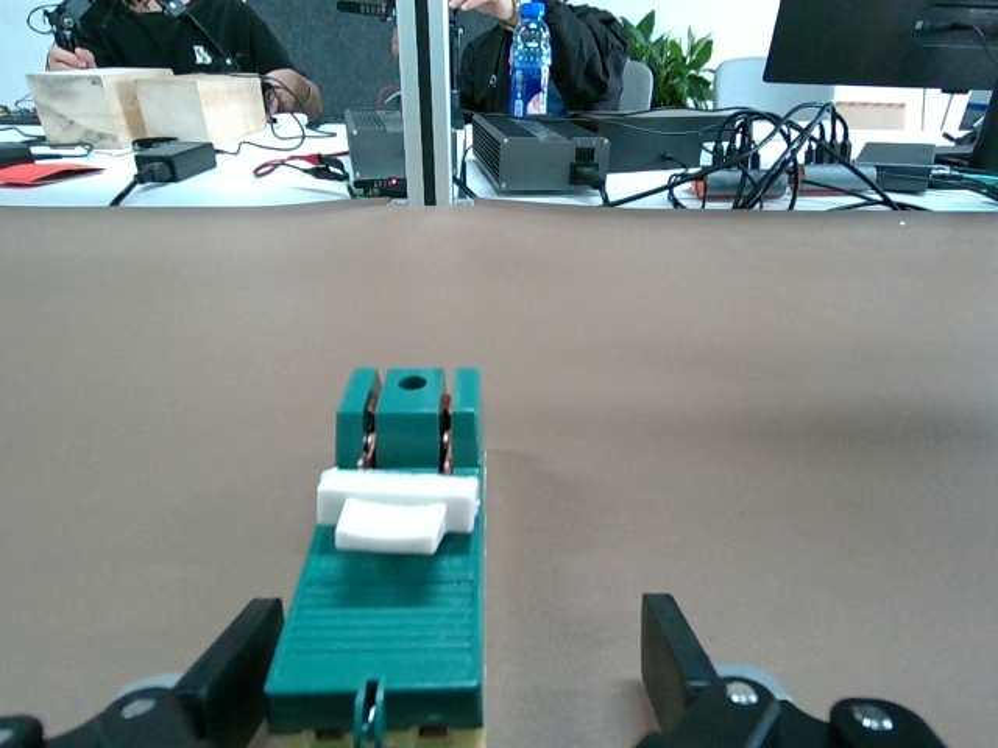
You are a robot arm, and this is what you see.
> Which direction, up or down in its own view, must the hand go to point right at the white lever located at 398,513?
Up.
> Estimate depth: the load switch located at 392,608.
13.0 centimetres.
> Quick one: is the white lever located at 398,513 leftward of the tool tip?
Yes.
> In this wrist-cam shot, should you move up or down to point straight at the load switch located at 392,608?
Up.
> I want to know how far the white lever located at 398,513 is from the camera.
13.8 centimetres.
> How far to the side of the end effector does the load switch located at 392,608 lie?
Left 1.4 centimetres.
